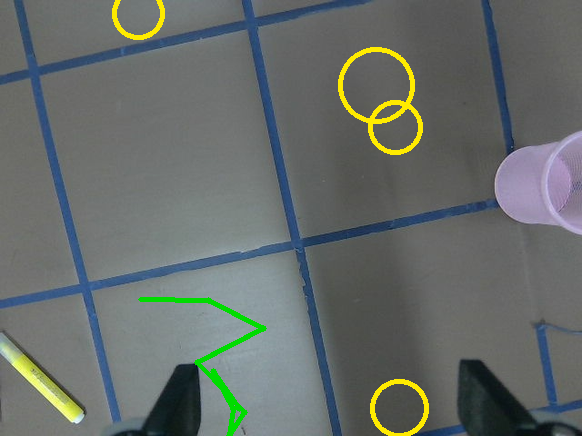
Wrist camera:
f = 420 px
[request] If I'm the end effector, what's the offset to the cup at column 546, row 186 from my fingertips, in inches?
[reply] To get to the cup at column 546, row 186: 7.8 inches right, 2.5 inches up and 8.0 inches forward.
